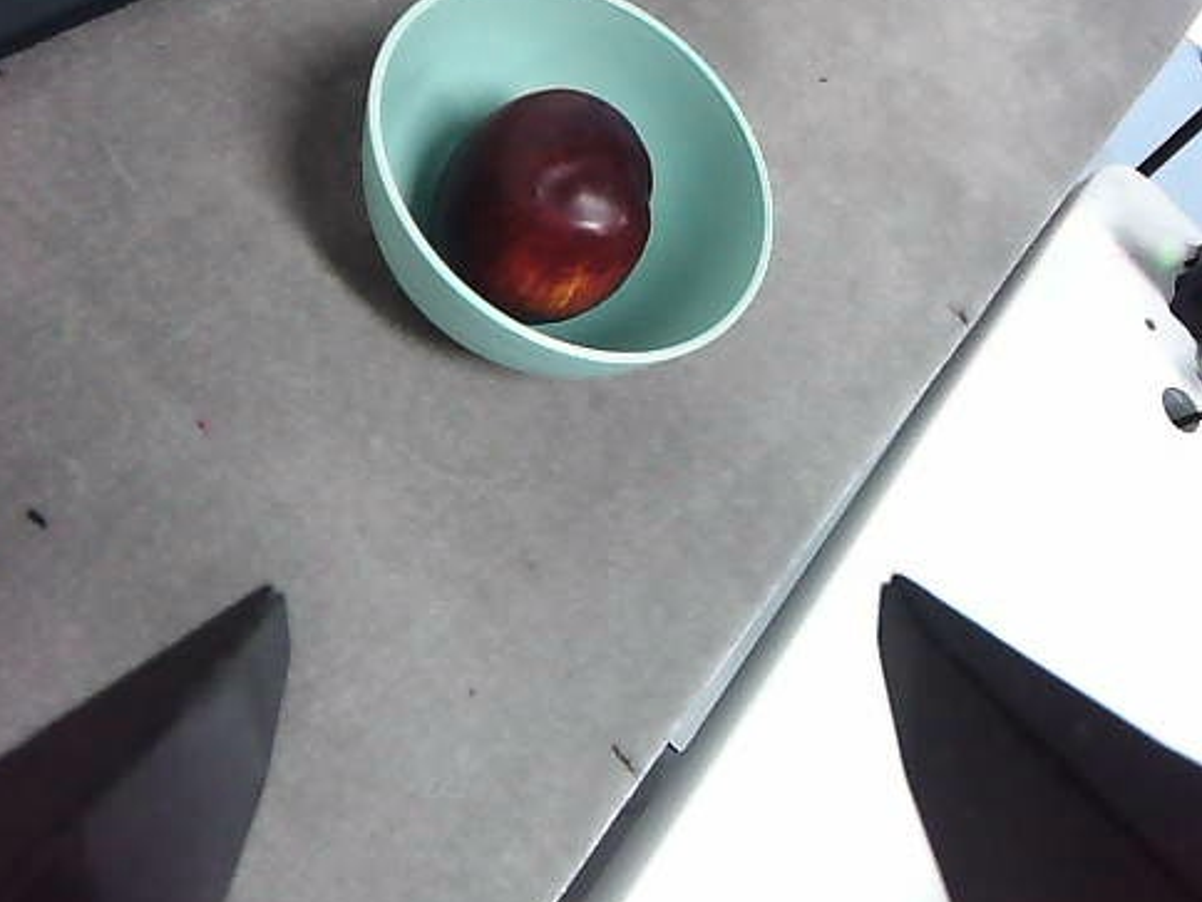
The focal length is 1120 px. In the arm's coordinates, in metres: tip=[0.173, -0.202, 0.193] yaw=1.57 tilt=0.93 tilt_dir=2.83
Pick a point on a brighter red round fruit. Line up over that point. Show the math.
Brighter red round fruit: pixel (545, 197)
Spot straight below the gripper: (306, 811)
Offset right in the image ≈ 0.034 m
Offset up in the image ≈ 0.143 m
Image right, in the arm's axes = (cos(yaw), sin(yaw)) = (cos(1.57), sin(1.57)) = (0.001, 1.000)
Image up, in the arm's axes = (-sin(yaw), cos(yaw)) = (-1.000, 0.001)
Move = offset right × image right + offset up × image up = 0.034 × (0.001, 1.000) + 0.143 × (-1.000, 0.001) = (-0.143, 0.034) m
Goal = tip + move = (0.173, -0.202) + (-0.143, 0.034) = (0.030, -0.168) m
Distance to move = √((-0.143)² + 0.034²) = 0.147 m
Lined up before moving (within 0.02 m)? 0.147 ≥ 0.02, so no
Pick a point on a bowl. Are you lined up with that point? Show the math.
Bowl: pixel (500, 36)
Spot straight below the gripper: (306, 811)
Offset right in the image ≈ 0.024 m
Offset up in the image ≈ 0.210 m
Image right, in the arm's axes = (cos(yaw), sin(yaw)) = (cos(1.57), sin(1.57)) = (0.001, 1.000)
Image up, in the arm's axes = (-sin(yaw), cos(yaw)) = (-1.000, 0.001)
Move = offset right × image right + offset up × image up = 0.024 × (0.001, 1.000) + 0.210 × (-1.000, 0.001) = (-0.210, 0.024) m
Goal = tip + move = (0.173, -0.202) + (-0.210, 0.024) = (-0.037, -0.178) m
Distance to move = √((-0.210)² + 0.024²) = 0.211 m
Lined up (within 0.02 m)? 0.211 ≥ 0.02, so no
